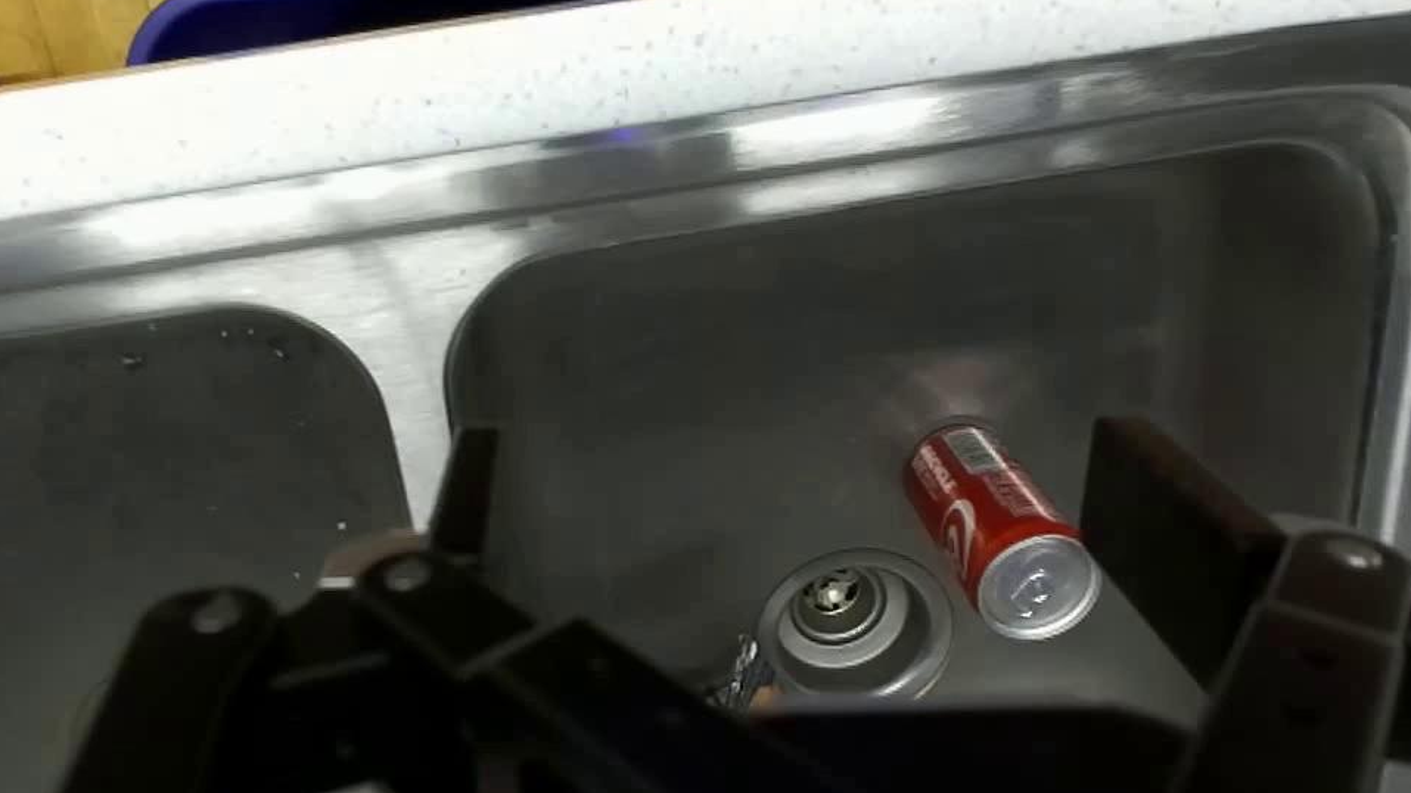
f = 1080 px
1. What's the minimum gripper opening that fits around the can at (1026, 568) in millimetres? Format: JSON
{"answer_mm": 50}
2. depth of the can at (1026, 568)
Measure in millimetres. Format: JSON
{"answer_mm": 470}
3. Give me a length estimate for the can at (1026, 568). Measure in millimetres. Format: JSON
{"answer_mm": 114}
